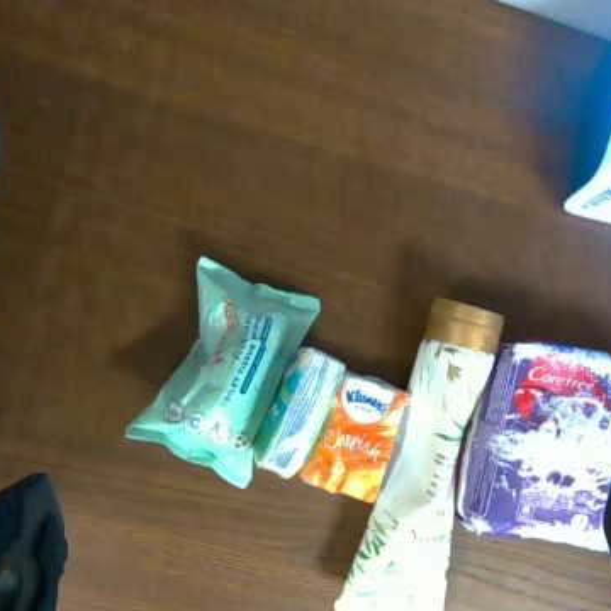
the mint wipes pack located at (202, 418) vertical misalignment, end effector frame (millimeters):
127 down
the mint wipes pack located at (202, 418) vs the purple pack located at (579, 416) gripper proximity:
mint wipes pack
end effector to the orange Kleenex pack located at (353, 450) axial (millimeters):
201
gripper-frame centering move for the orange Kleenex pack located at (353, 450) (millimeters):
10 to the right, then 162 down
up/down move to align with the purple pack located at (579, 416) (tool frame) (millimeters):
135 down
